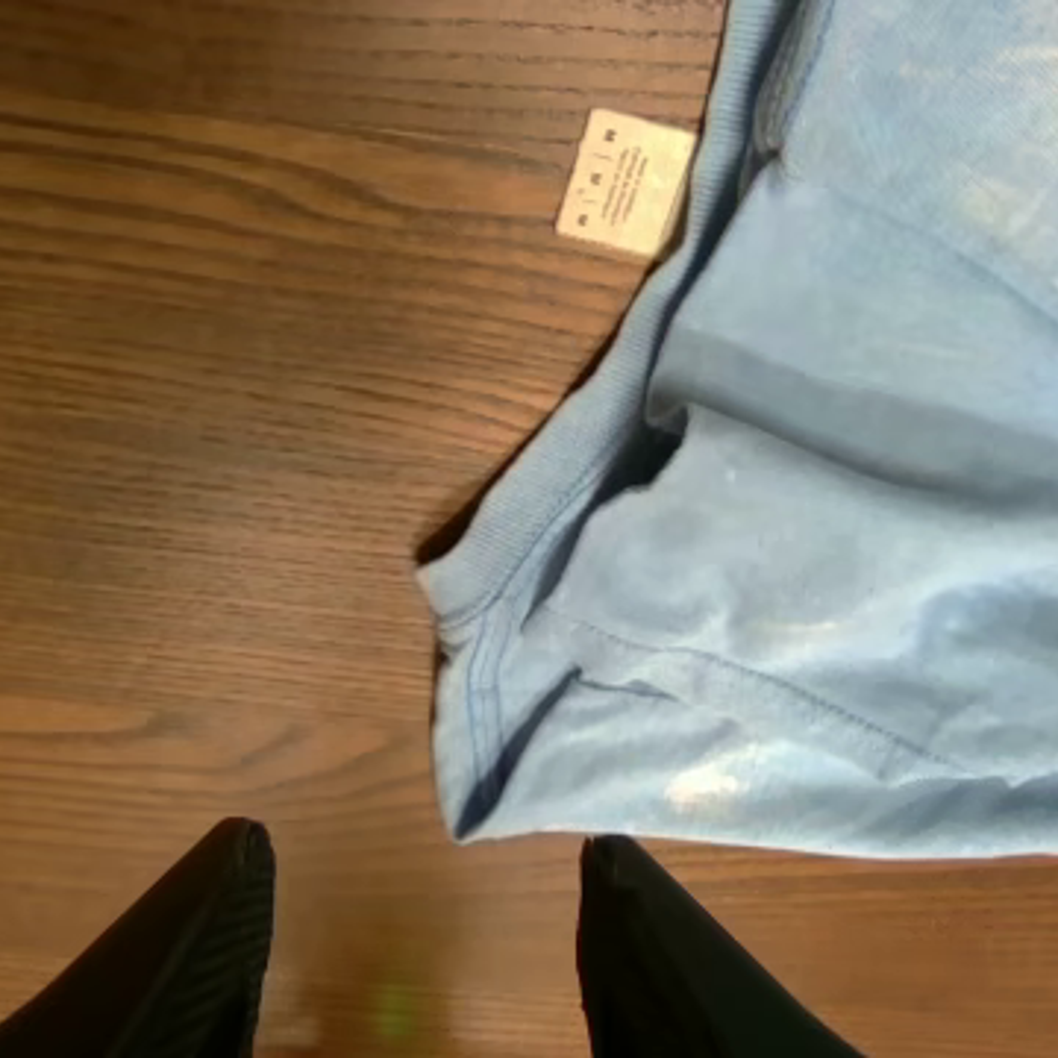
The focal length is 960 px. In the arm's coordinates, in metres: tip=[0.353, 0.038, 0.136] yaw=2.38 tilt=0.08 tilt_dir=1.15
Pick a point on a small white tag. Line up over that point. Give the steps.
Small white tag: at (621, 201)
Where the gripper would land: (415, 358)
Offset right in the image ≈ 0.044 m
Offset up in the image ≈ 0.035 m
Image right, in the arm's axes = (cos(yaw), sin(yaw)) = (cos(2.38), sin(2.38)) = (-0.724, 0.690)
Image up, in the arm's axes = (-sin(yaw), cos(yaw)) = (-0.690, -0.724)
Move = offset right × image right + offset up × image up = 0.044 × (-0.724, 0.690) + 0.035 × (-0.690, -0.724) = (-0.056, 0.005) m
Target = tip + move = (0.353, 0.038) + (-0.056, 0.005) = (0.297, 0.043) m
Length of the move = √((-0.056)² + 0.005²) = 0.056 m
Lined up before the move (within 0.02 m)? 0.056 ≥ 0.02, so no
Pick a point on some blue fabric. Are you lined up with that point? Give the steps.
Blue fabric: at (953, 627)
Where the gripper would land: (415, 358)
Offset right in the image ≈ 0.149 m
Offset up in the image ≈ -0.079 m
Image right, in the arm's axes = (cos(yaw), sin(yaw)) = (cos(2.38), sin(2.38)) = (-0.724, 0.690)
Image up, in the arm's axes = (-sin(yaw), cos(yaw)) = (-0.690, -0.724)
Move = offset right × image right + offset up × image up = 0.149 × (-0.724, 0.690) + (-0.079) × (-0.690, -0.724) = (-0.053, 0.160) m
Target = tip + move = (0.353, 0.038) + (-0.053, 0.160) = (0.300, 0.198) m
Length of the move = √((-0.053)² + 0.160²) = 0.169 m
Lined up (within 0.02 m)? 0.169 ≥ 0.02, so no
